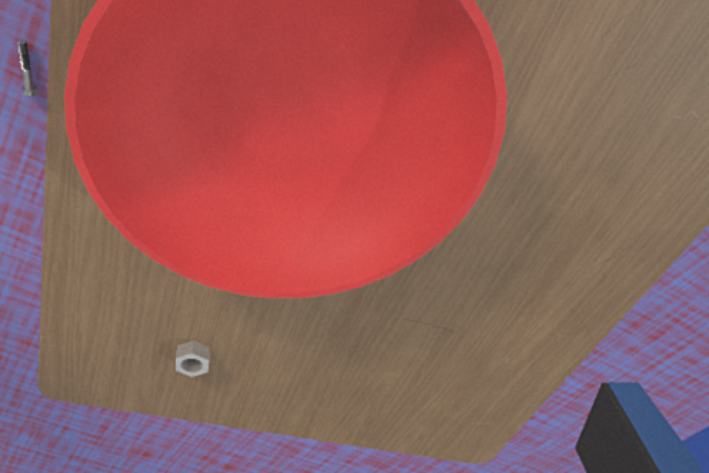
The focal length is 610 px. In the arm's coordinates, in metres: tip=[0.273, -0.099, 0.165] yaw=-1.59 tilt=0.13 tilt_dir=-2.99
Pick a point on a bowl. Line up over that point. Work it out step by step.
Bowl: pixel (285, 102)
Going straight down, the gripper lands at: (282, 61)
Offset right in the picture ~ 0.001 m
Offset up in the picture ~ -0.015 m
Picture right, in the arm's axes = (cos(yaw), sin(yaw)) = (cos(-1.59), sin(-1.59)) = (-0.019, -1.000)
Picture up, in the arm's axes = (-sin(yaw), cos(yaw)) = (1.000, -0.019)
Move = offset right * picture right + offset up * picture up = 0.001 * (-0.019, -1.000) + (-0.015) * (1.000, -0.019) = (-0.015, -0.001) m
Goal = tip + move = (0.273, -0.099) + (-0.015, -0.001) = (0.258, -0.100) m
Distance to move = sqrt((-0.015)**2 + (-0.001)**2) = 0.015 m
Lined up to begin with (within 0.02 m)? 0.015 < 0.02, so yes
